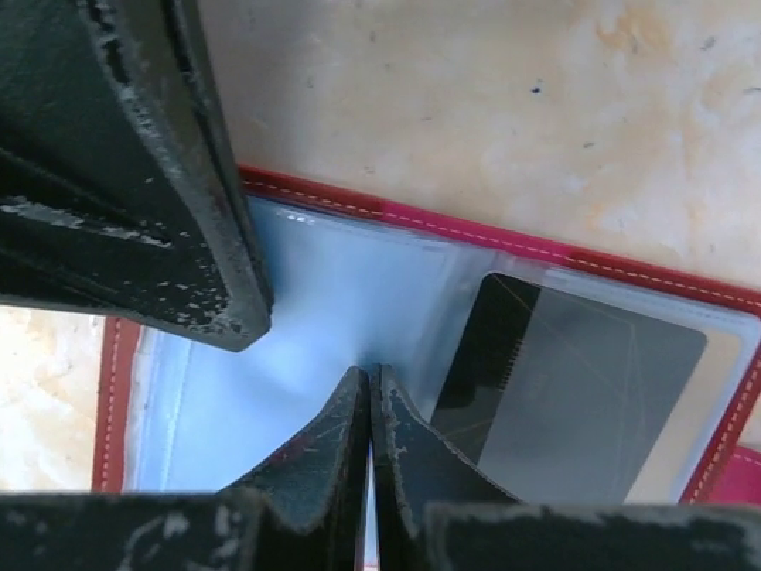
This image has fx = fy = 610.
How big is the gap between the gripper tips and the red card holder at 739,478? Reply in plain English.
Right now, the red card holder at 739,478 is 10.0 cm from the gripper tips.
